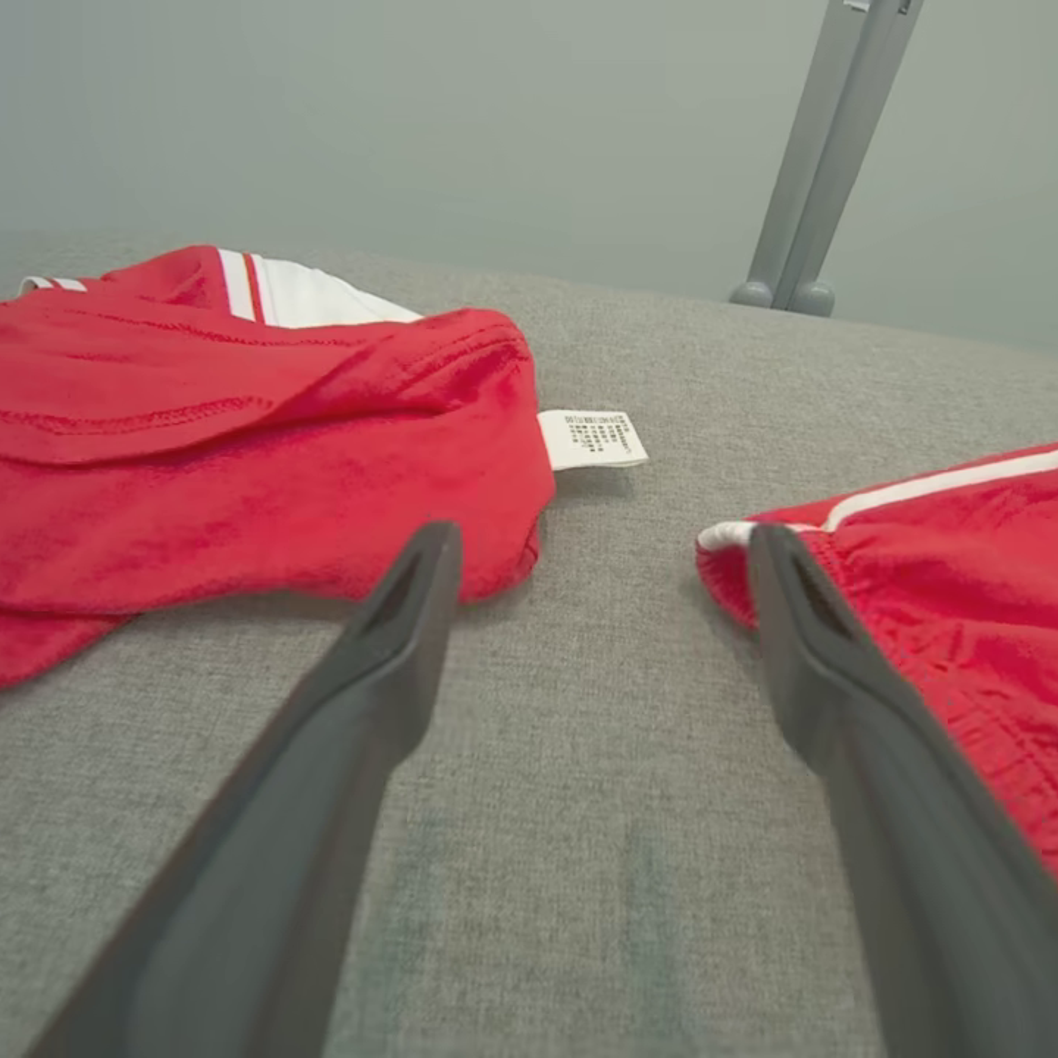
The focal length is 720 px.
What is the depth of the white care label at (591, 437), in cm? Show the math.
True span ≈ 3.0 cm
Endpoints: (545, 441), (636, 435)
Apparent span = √((636 - 545)² + (441 - 435)²) = 91 px
Depth = focal length × true span / apparent span = 720 × 3.0 / 91 = 23.7 cm
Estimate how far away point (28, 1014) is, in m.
0.127
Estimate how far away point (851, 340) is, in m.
0.360
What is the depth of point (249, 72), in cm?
57.1
